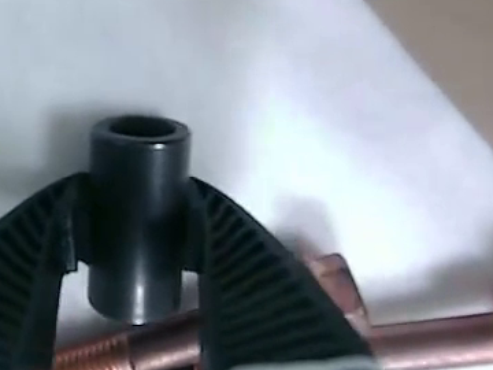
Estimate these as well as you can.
Prompt: Could a parallel gripper set to 1.4 inches close around the sleeve at column 138, row 235? Write 1 for yes and 0 for no.
Response: 1

Prompt: length the sleeve at column 138, row 235 please
Tell me briefly.
Response: Taking its longest dimension, the sleeve at column 138, row 235 measures about 1.7 inches.

Prompt: What depth would a depth sensor at the camera report for the sleeve at column 138, row 235? Tell me briefly.
Response: The distance between the lens and the sleeve at column 138, row 235 is 4.8 inches.

